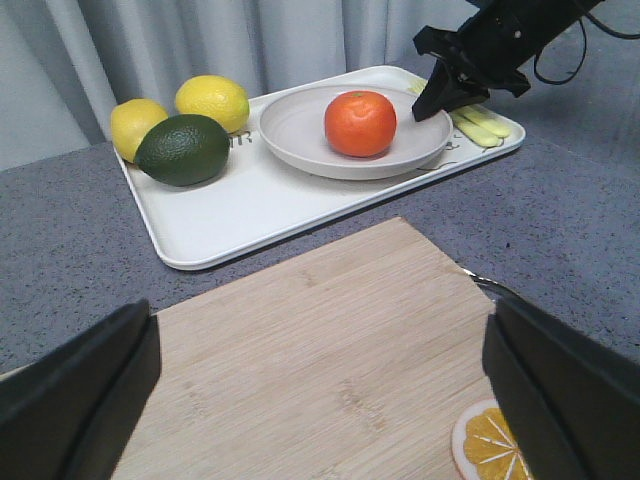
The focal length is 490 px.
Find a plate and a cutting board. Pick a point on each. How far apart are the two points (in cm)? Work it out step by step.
Plate: pixel (292, 120), depth ~ 56.8 cm
Cutting board: pixel (327, 365), depth ~ 28.8 cm
Difference in the image plane ~ 20.3 cm
Depth difference = 56.8 - 28.8 = 28.0 cm
Distance = sqrt(difference in the image plane**2 + depth difference**2) = sqrt(20.3**2 + 28.0**2) = 34.6 cm
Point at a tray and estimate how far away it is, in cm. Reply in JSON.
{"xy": [263, 200], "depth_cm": 45.1}
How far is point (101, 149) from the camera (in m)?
0.560
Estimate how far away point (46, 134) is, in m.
0.543
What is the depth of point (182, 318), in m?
0.324
